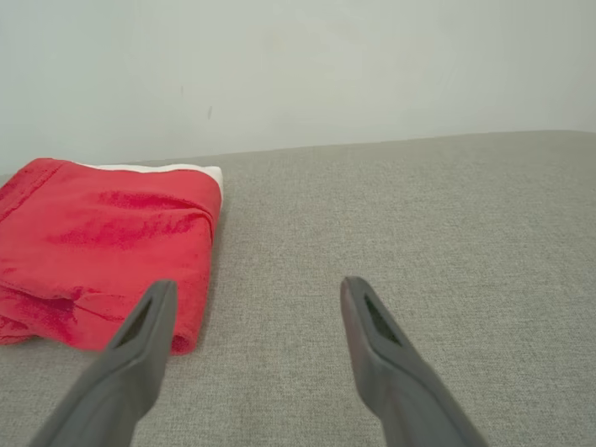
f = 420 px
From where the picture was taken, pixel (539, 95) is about 58.4 centimetres away.
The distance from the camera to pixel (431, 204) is 33.0 centimetres.
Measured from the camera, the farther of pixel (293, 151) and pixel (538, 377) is pixel (293, 151).
